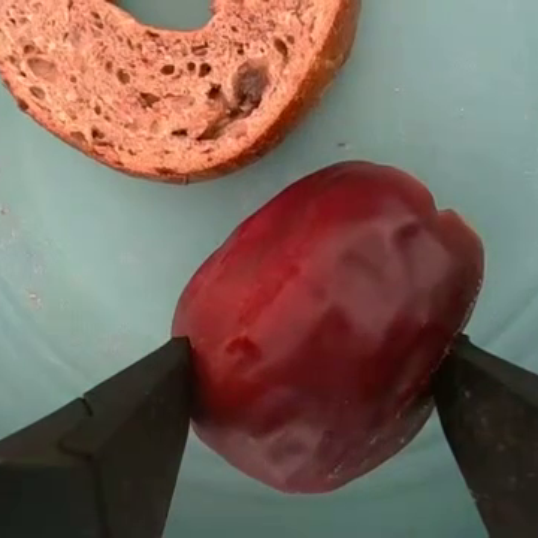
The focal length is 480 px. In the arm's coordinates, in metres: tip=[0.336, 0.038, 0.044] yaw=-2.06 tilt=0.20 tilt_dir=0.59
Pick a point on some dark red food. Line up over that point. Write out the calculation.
Dark red food: pixel (329, 320)
Going straight down, the gripper lands at: (309, 352)
Error right in the picture ≈ 0.005 m
Error up in the picture ≈ 0.013 m
Picture right, in the arm's axes = (cos(yaw), sin(yaw)) = (cos(-2.06), sin(-2.06)) = (-0.470, -0.883)
Picture up, in the arm's axes = (-sin(yaw), cos(yaw)) = (0.883, -0.470)
Move = error right × picture right + error up × picture up = 0.005 × (-0.470, -0.883) + 0.013 × (0.883, -0.470) = (0.009, -0.011) m
Goal = tip + move = (0.336, 0.038) + (0.009, -0.011) = (0.345, 0.027) m
Distance to move = √(0.009² + (-0.011)²) = 0.014 m
Lined up before the move (within 0.02 m)? 0.014 < 0.02, so yes
